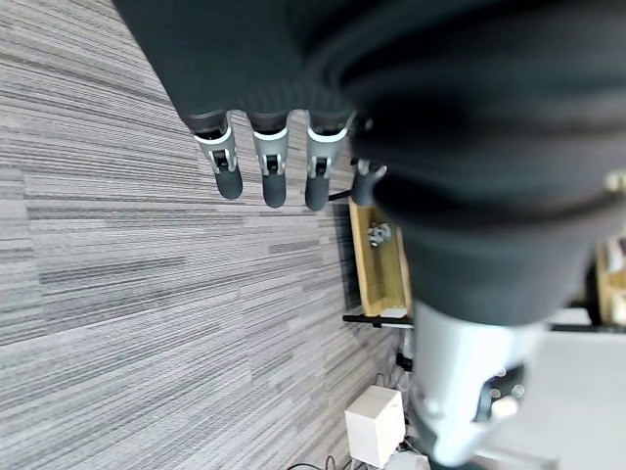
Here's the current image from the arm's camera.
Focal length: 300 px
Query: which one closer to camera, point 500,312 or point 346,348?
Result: point 500,312
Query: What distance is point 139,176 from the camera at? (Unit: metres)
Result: around 0.672 meters
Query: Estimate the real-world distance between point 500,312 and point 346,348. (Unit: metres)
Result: around 1.303 meters
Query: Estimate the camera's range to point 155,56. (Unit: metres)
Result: around 0.068 meters
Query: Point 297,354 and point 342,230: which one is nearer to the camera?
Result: point 297,354
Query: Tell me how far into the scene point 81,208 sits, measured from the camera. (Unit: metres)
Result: around 0.580 meters
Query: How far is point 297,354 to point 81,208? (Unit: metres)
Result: around 0.739 meters
